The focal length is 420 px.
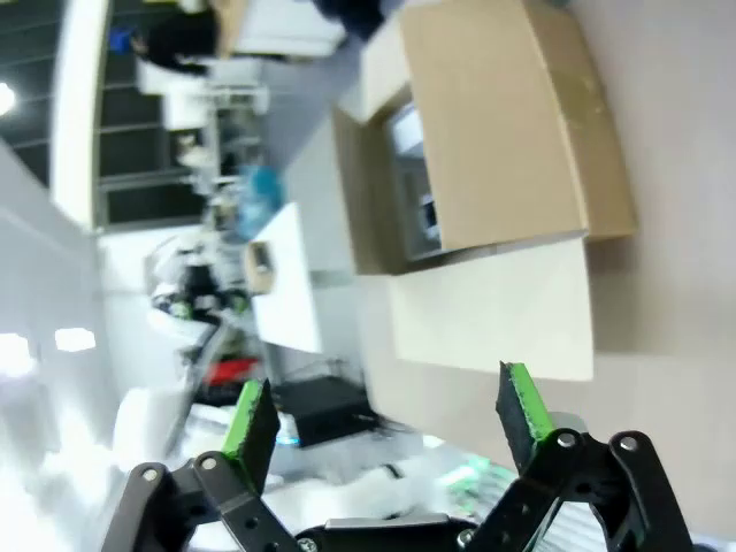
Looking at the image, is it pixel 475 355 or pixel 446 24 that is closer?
pixel 446 24

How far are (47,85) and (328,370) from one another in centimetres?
463.3

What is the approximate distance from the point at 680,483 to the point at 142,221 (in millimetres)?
5270

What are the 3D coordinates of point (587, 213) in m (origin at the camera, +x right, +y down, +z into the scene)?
(0.184, -0.060, 0.318)

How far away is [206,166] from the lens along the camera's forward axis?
3.889 metres

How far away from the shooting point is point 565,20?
0.356 metres

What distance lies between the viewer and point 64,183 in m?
3.932

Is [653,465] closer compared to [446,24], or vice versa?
[653,465]

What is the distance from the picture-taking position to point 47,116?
358.2cm

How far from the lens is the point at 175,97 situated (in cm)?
366.7

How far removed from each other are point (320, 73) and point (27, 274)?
9.338 ft

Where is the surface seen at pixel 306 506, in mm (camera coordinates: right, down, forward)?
(-120, 426, 723)

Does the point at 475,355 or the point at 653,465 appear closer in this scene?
the point at 653,465

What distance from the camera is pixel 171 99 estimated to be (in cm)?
365.9

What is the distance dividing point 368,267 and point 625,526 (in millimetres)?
529

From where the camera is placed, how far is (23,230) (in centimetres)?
255.0

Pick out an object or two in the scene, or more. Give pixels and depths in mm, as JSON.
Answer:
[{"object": "box", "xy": [495, 138], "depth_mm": 363}]

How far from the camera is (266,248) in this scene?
6.421 ft
